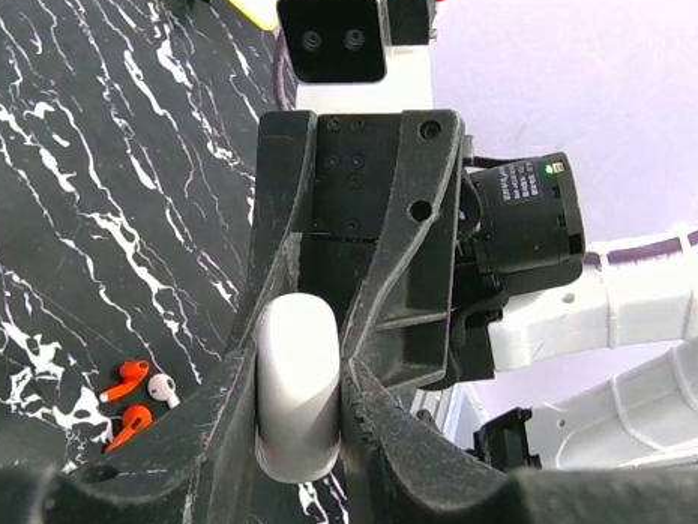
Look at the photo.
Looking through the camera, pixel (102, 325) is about 0.325 m away.
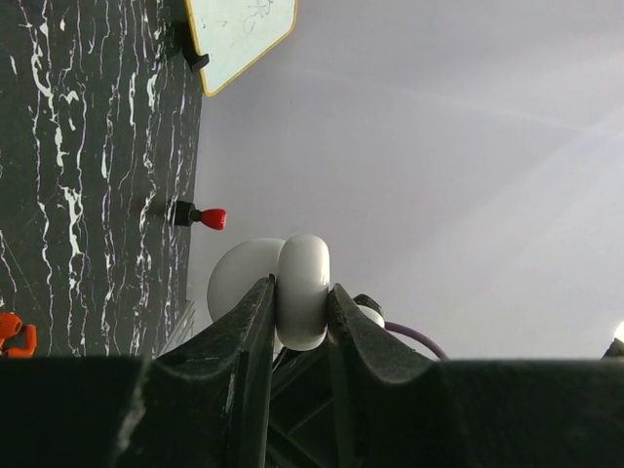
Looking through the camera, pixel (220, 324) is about 0.095 m away.
